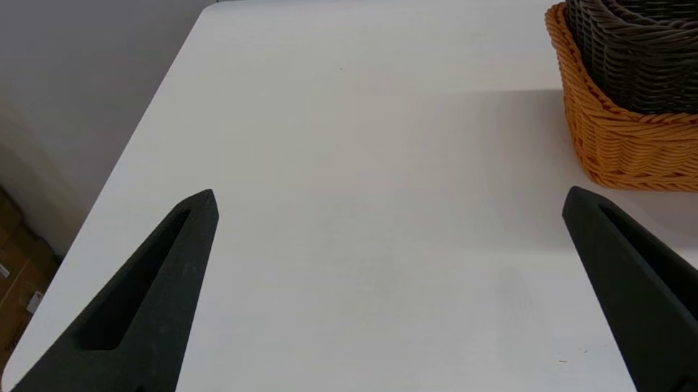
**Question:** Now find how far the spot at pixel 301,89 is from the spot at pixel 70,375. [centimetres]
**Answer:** 47.6 centimeters.

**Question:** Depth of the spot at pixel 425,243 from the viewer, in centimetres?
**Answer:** 35.3 centimeters.

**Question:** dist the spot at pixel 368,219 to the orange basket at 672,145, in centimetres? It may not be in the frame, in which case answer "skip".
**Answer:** 23.3 centimeters.

